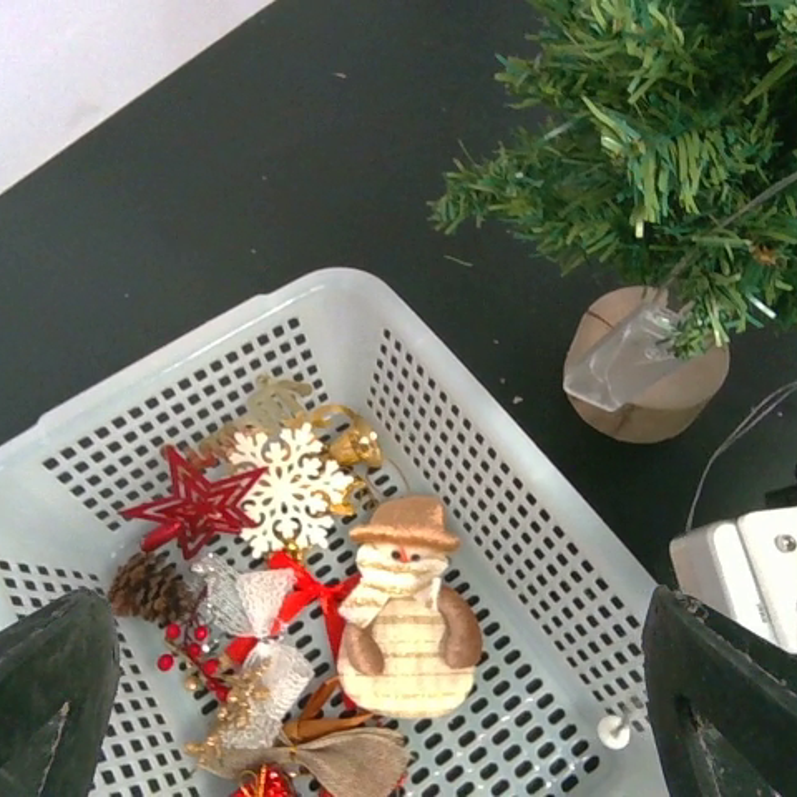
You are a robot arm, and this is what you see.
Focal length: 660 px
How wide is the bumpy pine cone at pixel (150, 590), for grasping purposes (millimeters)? ~43 mm.
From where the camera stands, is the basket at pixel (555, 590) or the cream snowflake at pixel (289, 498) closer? The basket.
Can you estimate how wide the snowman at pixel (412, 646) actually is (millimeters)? ~73 mm.
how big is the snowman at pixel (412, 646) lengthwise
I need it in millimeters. ~125 mm.
